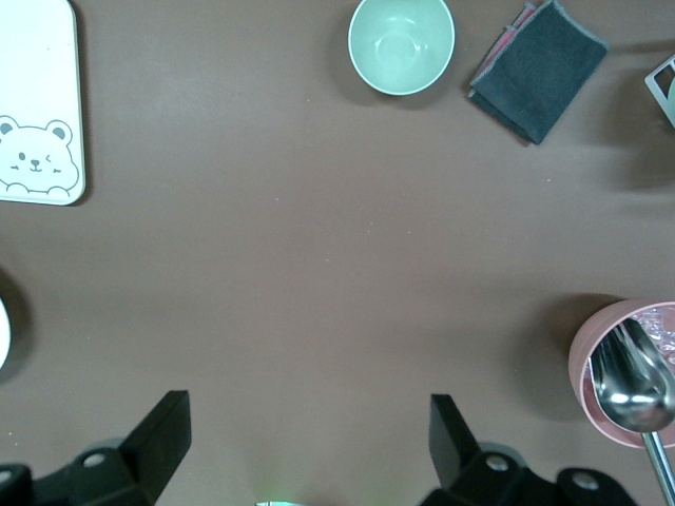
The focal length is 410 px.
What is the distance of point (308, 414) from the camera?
24.05 inches

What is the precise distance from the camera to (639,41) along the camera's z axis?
49.5 centimetres

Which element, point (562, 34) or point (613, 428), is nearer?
point (562, 34)

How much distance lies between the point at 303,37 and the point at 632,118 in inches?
16.84

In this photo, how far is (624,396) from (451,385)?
21.6cm

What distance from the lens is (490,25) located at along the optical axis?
1.627 ft

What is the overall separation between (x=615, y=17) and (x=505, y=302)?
37.6cm

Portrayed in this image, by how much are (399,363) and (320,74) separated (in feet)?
1.34

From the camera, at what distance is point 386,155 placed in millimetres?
531

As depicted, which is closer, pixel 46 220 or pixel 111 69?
pixel 111 69

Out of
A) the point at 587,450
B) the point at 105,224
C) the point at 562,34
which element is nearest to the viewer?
the point at 562,34

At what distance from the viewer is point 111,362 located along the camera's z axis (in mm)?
603

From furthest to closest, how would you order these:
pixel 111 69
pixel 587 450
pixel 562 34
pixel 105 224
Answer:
pixel 587 450 > pixel 105 224 > pixel 111 69 > pixel 562 34

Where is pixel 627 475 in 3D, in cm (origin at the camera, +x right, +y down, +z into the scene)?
(43.4, 33.5, 61.3)

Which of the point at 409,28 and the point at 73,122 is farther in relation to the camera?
the point at 73,122

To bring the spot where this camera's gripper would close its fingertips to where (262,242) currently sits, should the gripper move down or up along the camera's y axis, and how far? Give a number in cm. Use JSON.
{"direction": "up", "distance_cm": 7.6}

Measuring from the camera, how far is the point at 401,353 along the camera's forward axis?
58.6 centimetres

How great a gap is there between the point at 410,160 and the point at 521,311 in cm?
26.1

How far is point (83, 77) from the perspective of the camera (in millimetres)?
522

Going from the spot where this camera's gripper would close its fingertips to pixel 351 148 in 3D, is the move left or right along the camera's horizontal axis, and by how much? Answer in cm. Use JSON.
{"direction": "right", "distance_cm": 2.6}

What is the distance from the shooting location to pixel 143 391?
61.1cm

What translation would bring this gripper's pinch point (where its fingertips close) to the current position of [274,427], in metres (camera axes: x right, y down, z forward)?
(-0.088, 0.203, 0.453)

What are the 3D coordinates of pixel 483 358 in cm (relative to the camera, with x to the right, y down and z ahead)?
(20.6, 15.0, 58.4)

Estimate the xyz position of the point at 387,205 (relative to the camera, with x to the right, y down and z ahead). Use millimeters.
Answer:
(63, -66, 544)

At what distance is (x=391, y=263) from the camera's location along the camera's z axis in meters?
0.56

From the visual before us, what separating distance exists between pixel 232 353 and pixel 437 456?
502 millimetres

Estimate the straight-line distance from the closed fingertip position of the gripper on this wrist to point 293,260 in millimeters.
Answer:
407
